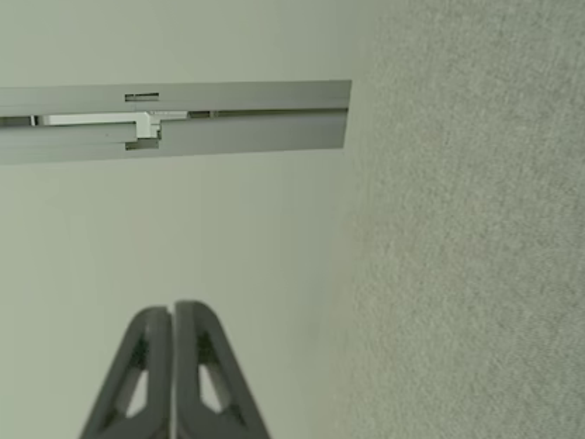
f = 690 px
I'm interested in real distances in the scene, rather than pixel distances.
As the crow flies, point (x=93, y=147) to point (x=251, y=275) is 24 cm.
The camera is separated from point (x=251, y=275) by 84 cm.
From where the picture was taken, point (x=487, y=246) is about 27 cm away.
The range from the camera to point (x=120, y=124) is 72 cm.
Looking through the camera, point (x=40, y=27) is about 65 cm away.
